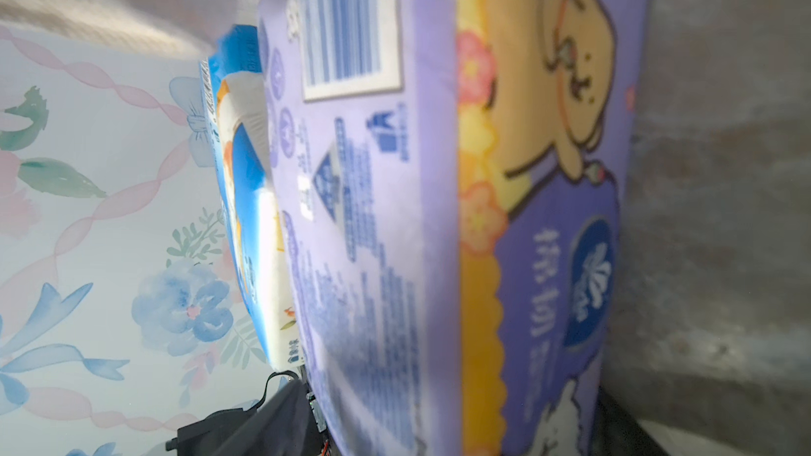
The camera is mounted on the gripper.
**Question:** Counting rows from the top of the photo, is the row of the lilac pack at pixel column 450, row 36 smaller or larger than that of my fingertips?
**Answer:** smaller

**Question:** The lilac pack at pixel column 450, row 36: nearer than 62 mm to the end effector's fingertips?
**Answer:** nope

